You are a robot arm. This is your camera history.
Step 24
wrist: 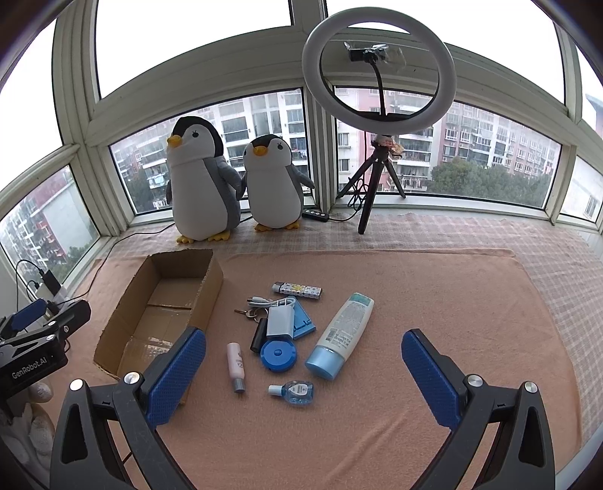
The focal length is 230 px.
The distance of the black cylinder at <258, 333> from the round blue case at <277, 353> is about 4.3 cm.
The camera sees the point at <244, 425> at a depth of 22.9 cm.
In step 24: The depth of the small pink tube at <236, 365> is 27.6 cm.
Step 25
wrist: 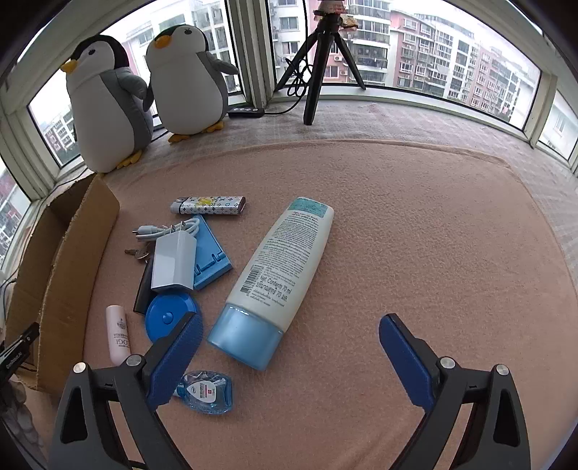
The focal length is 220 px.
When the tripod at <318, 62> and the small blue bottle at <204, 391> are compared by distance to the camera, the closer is the small blue bottle.
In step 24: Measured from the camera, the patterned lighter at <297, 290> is 37.7 cm away.
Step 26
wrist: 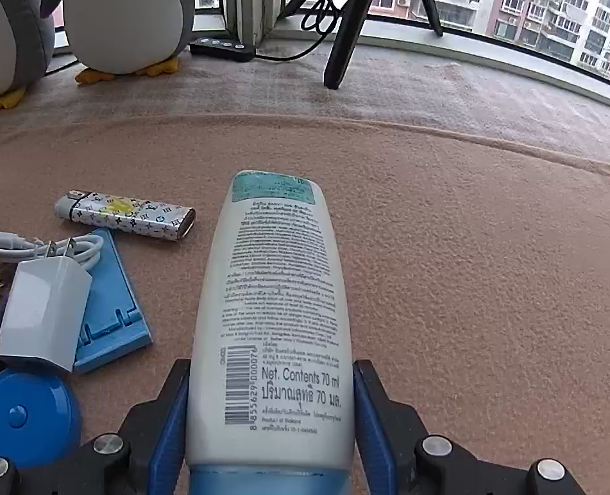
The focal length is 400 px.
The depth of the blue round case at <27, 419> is 11.4 cm.
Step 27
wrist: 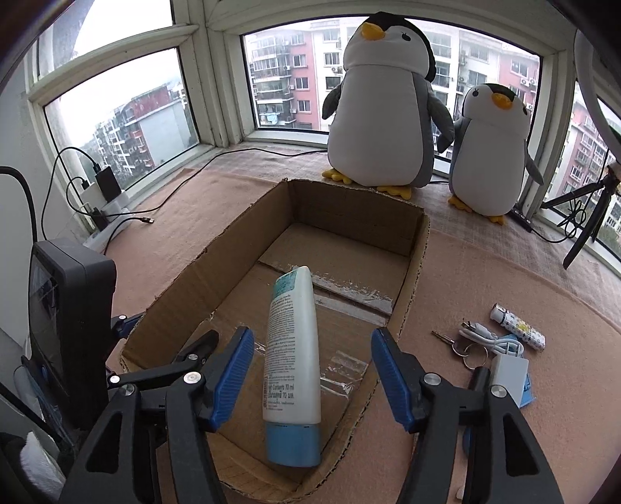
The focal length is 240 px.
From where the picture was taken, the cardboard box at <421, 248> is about 18.6 cm away.
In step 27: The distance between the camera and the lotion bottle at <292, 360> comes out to 14.0 cm.
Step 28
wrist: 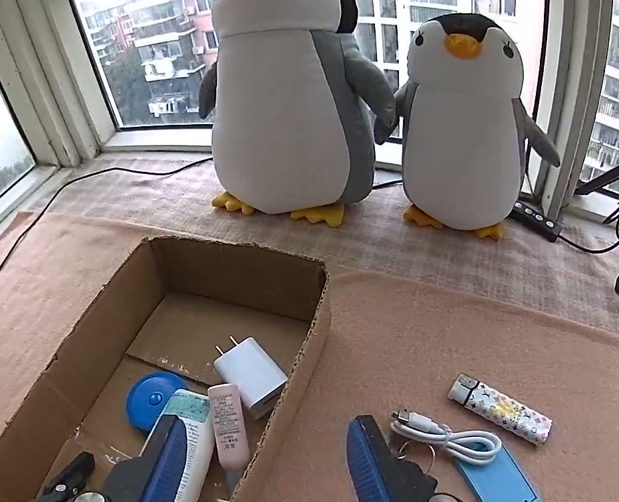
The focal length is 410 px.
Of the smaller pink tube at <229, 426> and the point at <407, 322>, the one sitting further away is the point at <407, 322>.
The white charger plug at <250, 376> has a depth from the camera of 26.1 cm.
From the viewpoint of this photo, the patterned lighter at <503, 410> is 24.6 cm away.
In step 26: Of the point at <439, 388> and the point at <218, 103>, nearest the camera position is the point at <439, 388>.
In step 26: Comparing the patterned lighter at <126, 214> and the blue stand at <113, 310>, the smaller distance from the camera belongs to the blue stand.
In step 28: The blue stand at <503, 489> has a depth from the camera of 21.0 cm.
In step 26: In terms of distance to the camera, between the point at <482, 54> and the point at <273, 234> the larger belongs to the point at <482, 54>.
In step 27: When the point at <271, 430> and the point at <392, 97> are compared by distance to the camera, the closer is the point at <271, 430>.
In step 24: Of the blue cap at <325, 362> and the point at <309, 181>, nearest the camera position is the blue cap at <325, 362>.
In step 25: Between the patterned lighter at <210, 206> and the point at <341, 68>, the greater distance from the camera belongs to the point at <341, 68>.
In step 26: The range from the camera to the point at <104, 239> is 18.5 cm.
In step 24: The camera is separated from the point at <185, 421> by 22.7 cm.
